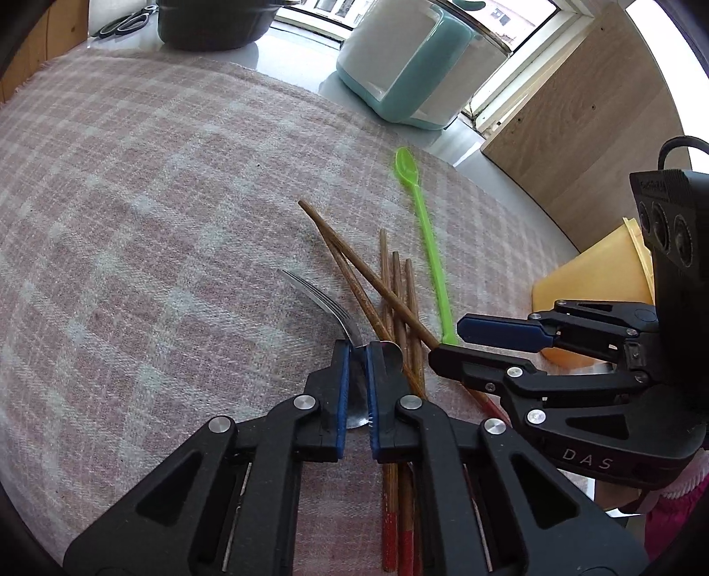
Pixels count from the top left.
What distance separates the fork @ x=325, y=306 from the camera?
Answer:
14.0 cm
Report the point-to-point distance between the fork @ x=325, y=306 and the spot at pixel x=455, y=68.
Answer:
24.5 cm
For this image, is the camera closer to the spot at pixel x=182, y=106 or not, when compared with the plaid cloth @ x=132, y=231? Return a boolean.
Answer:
false
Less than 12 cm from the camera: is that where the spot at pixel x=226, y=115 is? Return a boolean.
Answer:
false
